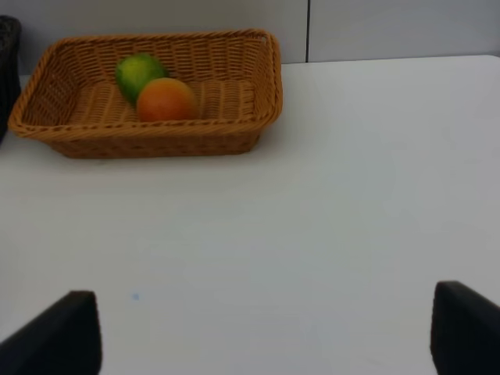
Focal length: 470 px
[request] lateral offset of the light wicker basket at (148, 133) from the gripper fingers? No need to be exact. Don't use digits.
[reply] left by ninety-seven millimetres
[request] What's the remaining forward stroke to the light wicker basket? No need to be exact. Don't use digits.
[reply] three hundred seventy-seven millimetres
